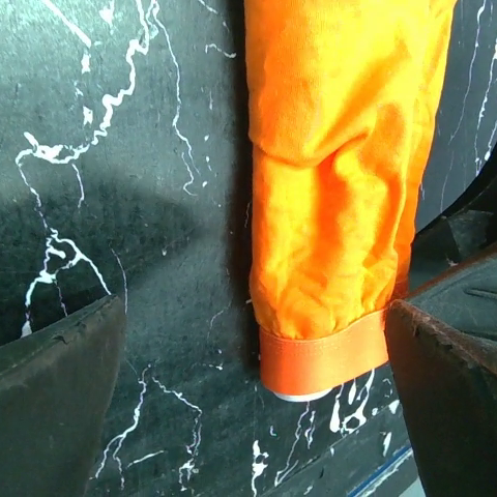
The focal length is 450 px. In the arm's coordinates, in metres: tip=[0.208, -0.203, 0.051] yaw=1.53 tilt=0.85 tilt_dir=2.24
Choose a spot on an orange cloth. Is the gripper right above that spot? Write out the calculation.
Orange cloth: pixel (344, 56)
Spot straight below the gripper: (191, 271)
Gap right in the picture ≈ 0.045 m
Gap up in the picture ≈ 0.078 m
Picture right, in the arm's axes = (cos(yaw), sin(yaw)) = (cos(1.53), sin(1.53)) = (0.041, 0.999)
Picture up, in the arm's axes = (-sin(yaw), cos(yaw)) = (-0.999, 0.041)
Move = gap right · picture right + gap up · picture up = 0.045 · (0.041, 0.999) + 0.078 · (-0.999, 0.041) = (-0.076, 0.048) m
Goal = tip + move = (0.208, -0.203) + (-0.076, 0.048) = (0.132, -0.155) m
Distance to move = √((-0.076)² + 0.048²) = 0.090 m
Lined up (within 0.02 m)? 0.090 ≥ 0.02, so no
